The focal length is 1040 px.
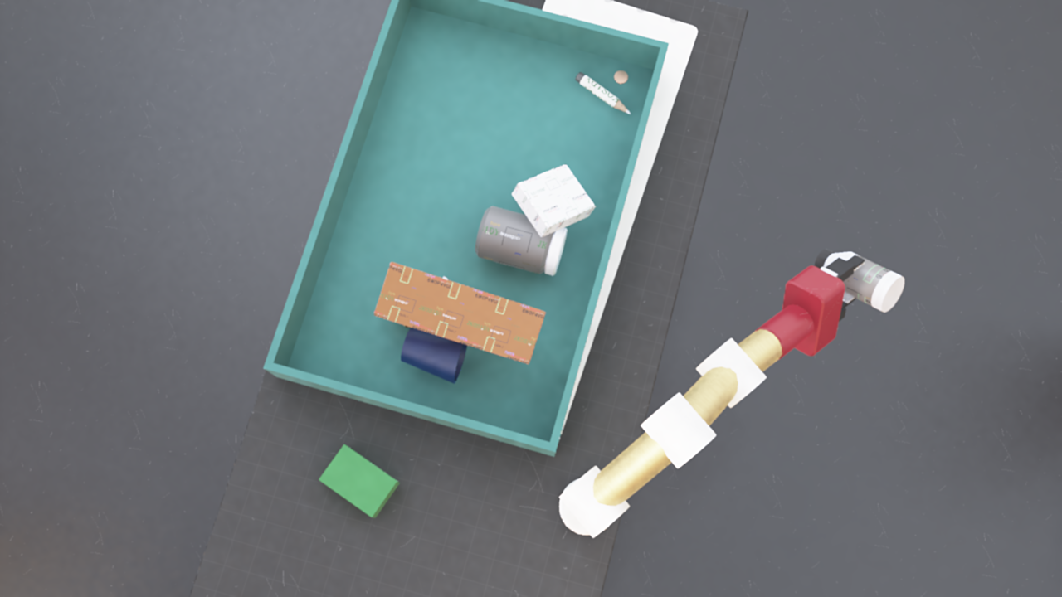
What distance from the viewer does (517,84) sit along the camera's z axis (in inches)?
60.73

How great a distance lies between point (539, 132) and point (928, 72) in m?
1.13

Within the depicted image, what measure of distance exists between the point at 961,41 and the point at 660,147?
109.6 centimetres

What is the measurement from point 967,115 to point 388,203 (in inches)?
53.68

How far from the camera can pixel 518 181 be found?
59.36 inches

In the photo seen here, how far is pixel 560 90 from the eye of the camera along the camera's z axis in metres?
1.54

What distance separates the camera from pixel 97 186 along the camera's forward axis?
2.19 m

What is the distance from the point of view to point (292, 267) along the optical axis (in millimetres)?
2145

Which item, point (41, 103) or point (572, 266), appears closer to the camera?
point (572, 266)

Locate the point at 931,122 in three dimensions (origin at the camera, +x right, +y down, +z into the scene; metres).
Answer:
(0.851, -0.375, 2.214)

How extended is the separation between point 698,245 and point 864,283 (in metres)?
0.83

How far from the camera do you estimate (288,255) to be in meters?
2.15

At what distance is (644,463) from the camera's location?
1153 millimetres

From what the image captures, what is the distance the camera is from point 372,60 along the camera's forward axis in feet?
4.83

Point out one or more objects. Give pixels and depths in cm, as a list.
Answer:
- block (359, 481): 138.3 cm
- cup (434, 354): 138.7 cm

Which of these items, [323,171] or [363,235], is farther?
[323,171]

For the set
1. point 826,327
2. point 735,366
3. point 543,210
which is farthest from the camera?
point 543,210

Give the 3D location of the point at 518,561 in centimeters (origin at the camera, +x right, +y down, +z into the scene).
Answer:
(-1.7, 35.1, 138.9)
